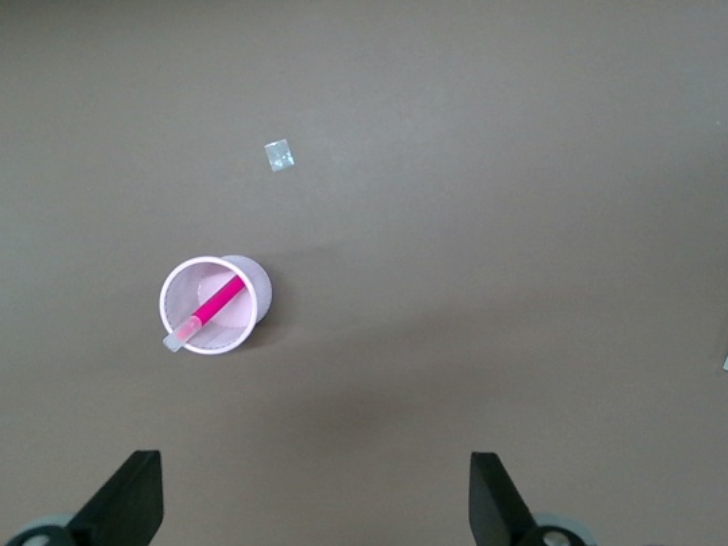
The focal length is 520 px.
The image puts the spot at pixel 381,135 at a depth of 54.2 cm.
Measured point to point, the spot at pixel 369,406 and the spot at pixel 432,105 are 33.0 cm apart.
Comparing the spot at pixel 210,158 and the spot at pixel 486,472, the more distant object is the spot at pixel 210,158.
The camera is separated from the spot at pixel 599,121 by 54.2 cm.
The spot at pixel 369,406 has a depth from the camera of 57.9 cm.
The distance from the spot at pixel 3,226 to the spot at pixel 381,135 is 41.9 cm.
